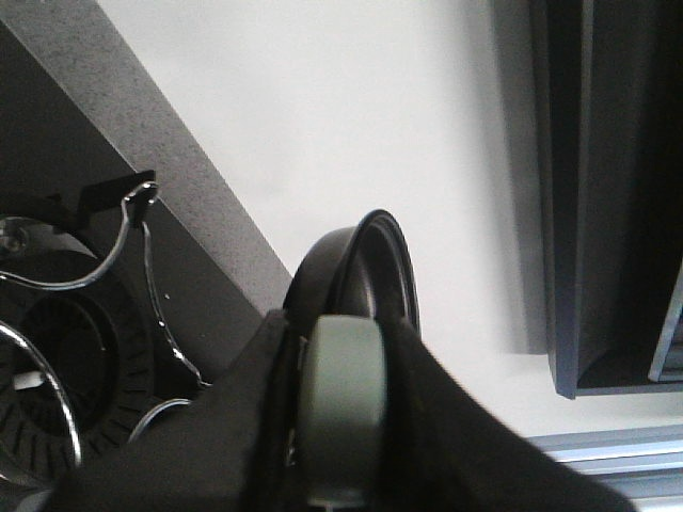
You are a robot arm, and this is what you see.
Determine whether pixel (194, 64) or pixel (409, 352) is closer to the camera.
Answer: Pixel (409, 352) is closer to the camera.
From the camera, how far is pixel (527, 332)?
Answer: Somewhere near 79.1 centimetres.
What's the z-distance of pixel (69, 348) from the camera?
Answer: I'd say 26.2 centimetres.
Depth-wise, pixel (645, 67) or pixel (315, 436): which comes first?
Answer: The nearer one is pixel (315, 436).
